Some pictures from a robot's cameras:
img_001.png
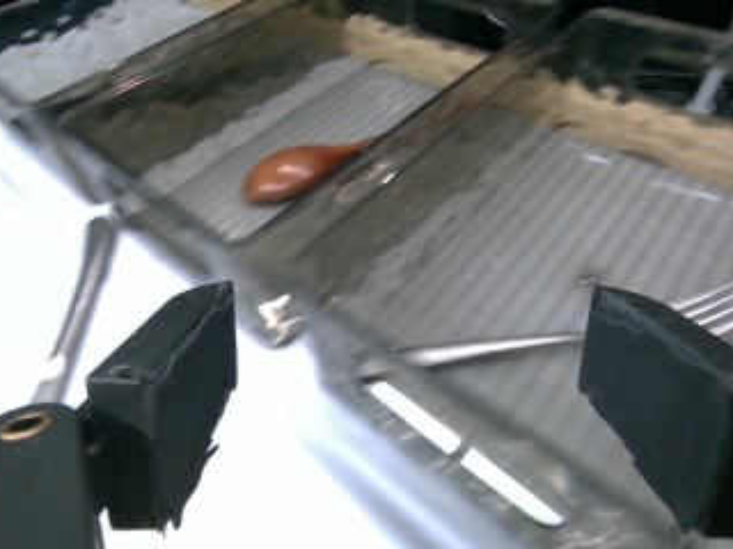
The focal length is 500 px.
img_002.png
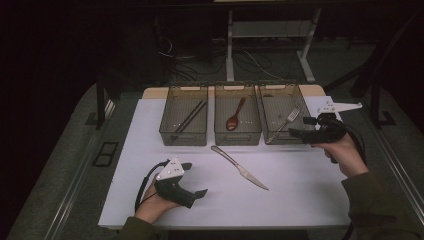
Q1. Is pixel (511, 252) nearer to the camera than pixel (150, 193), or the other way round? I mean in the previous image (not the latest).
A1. Pixel (150, 193).

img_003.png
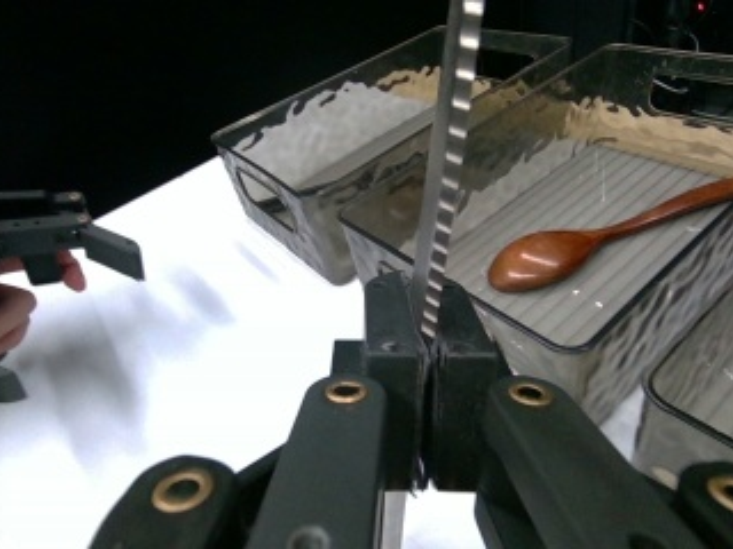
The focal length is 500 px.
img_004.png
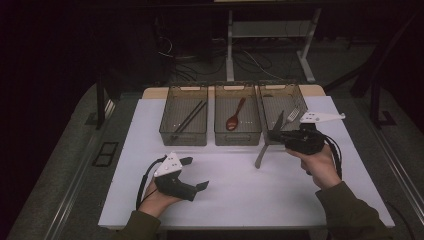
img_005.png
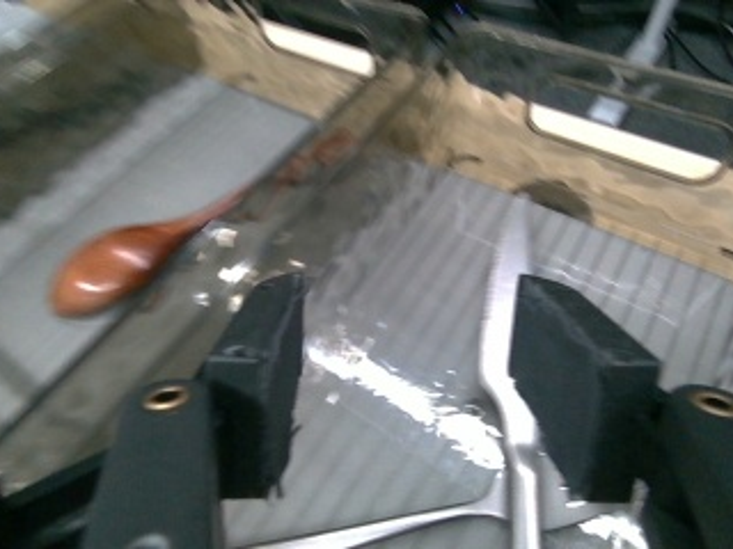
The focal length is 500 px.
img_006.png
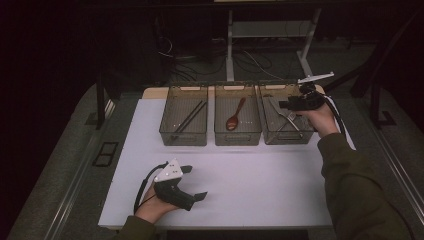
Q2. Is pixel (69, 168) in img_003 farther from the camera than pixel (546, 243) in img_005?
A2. Yes.

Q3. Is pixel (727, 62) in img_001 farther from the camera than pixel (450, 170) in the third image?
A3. Yes.

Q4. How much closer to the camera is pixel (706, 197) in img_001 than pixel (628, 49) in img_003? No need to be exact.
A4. 0.07 metres.

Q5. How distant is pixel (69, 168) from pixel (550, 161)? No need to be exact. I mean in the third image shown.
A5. 0.92 metres.

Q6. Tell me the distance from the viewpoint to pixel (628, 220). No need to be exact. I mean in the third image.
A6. 0.32 metres.

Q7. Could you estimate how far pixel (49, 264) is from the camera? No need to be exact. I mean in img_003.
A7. 0.30 metres.

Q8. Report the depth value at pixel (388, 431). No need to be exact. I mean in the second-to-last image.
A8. 0.20 metres.

